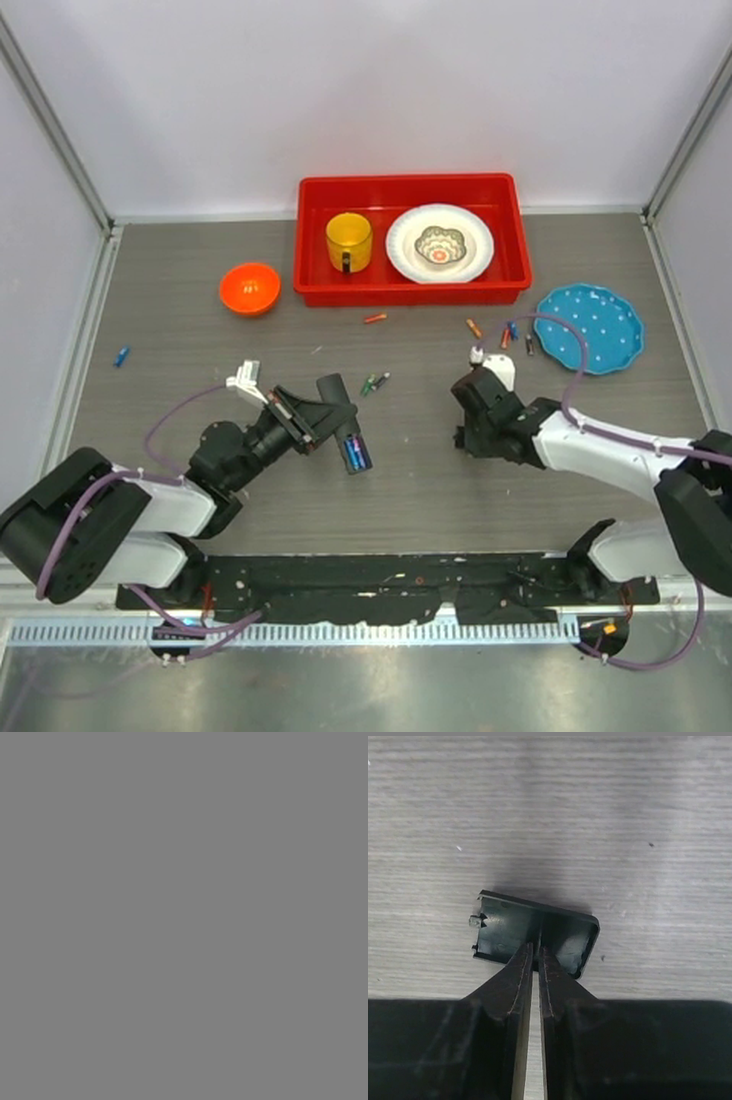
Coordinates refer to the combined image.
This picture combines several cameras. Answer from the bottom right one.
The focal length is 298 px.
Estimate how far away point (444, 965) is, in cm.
15.9
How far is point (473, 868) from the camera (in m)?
0.141
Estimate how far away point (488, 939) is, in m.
0.149
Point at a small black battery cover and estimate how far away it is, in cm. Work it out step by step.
Pixel: (502, 935)
Edge pixels: (469, 921), (592, 949)
Size in pixels = sqrt((592 - 469)^2 + (949 - 921)^2) = 126 px
True size ≈ 6.2 cm
Depth = focal length * true size / size in pixels = 298 * 6.2 / 126 = 14.7 cm
